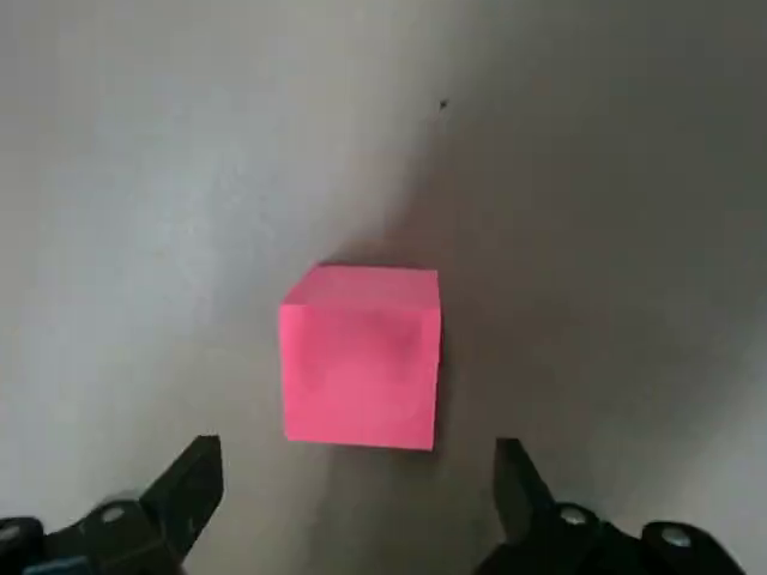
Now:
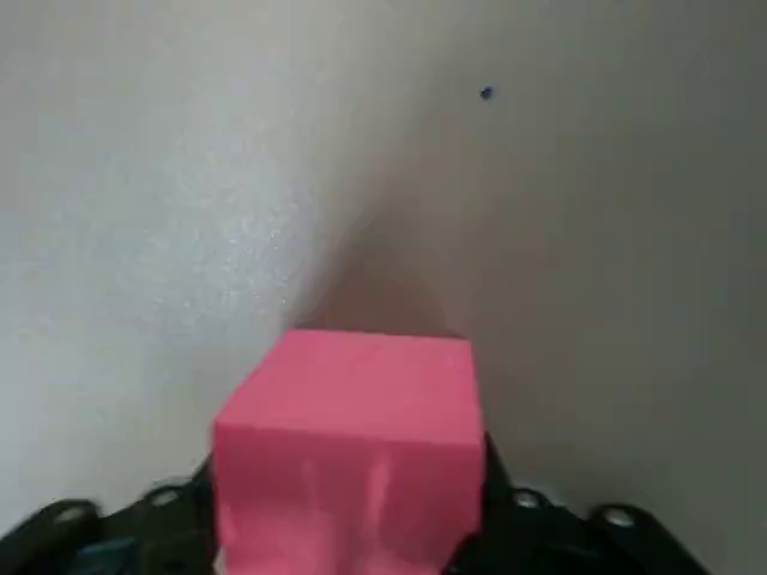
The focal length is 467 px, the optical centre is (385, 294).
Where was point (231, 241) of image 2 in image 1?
[269, 198]
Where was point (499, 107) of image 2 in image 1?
[453, 106]
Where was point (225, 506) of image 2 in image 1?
[283, 353]
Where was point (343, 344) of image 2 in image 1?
[349, 269]
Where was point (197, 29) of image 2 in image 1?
[248, 50]
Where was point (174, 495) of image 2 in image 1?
on the gripper
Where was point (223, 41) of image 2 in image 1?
[266, 59]
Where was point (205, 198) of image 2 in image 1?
[251, 168]
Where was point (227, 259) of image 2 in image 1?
[266, 211]
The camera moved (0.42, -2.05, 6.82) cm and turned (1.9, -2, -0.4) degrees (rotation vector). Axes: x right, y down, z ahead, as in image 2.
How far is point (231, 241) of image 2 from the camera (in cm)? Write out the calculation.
In image 1: (269, 198)
Lens distortion: small
Without the rotation = (269, 198) rotated by (-1.9, 2, 0.4) degrees = (287, 214)
Disparity in x = 287 - 231 = 56 px
Pixels from centre = 287 - 385 = -98 px
Depth = (focal length * move right - pixels from centre * move ahead) / disparity = (467 * 0.42 - (-98) * 6.82) / 56 = (196.14 - (-668.36)) / 56 = 864.5 / 56 = 15.4 cm
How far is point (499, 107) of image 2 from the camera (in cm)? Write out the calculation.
In image 1: (453, 106)
Lens distortion: small
Without the rotation = (453, 106) rotated by (-1.9, 2, 0.4) degrees = (470, 123)
Disparity in x = 470 - 499 = -29 px
Pixels from centre = 470 - 385 = 85 px
Depth = (focal length * move right - pixels from centre * move ahead) / disparity = (467 * 0.42 - 85 * 6.82) / (-29) = (196.14 - 579.7) / (-29) = -383.56 / (-29) = 13.2 cm
